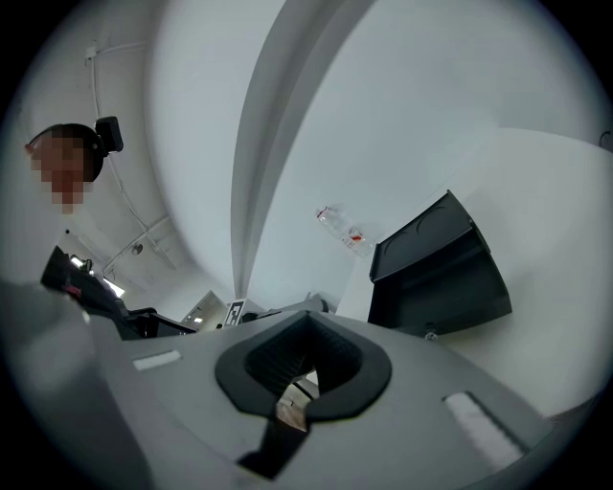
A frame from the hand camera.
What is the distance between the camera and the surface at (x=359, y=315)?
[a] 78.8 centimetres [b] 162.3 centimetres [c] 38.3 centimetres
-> c
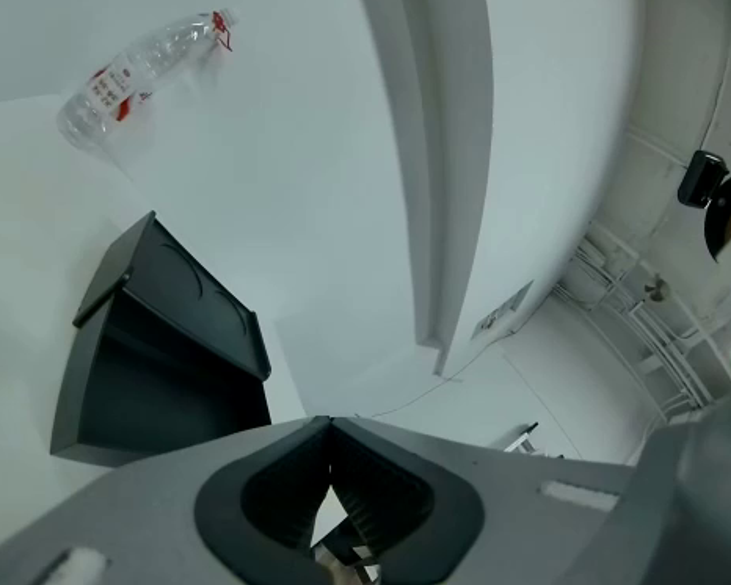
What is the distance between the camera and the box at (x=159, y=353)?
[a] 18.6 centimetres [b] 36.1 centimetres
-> a
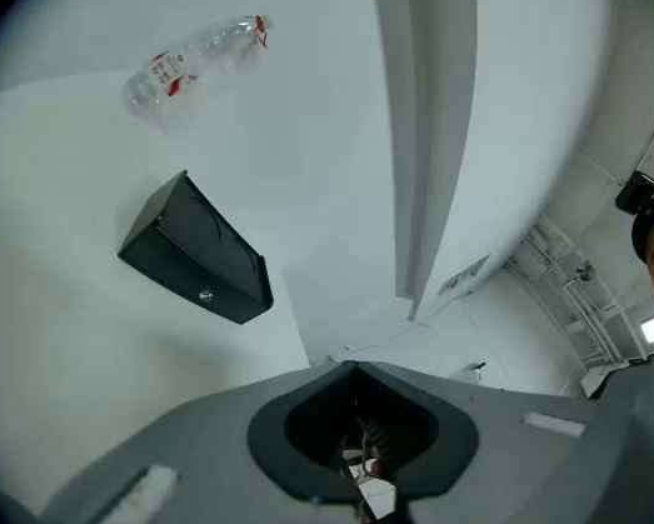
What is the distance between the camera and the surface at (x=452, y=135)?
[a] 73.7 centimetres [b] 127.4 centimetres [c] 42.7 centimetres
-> c
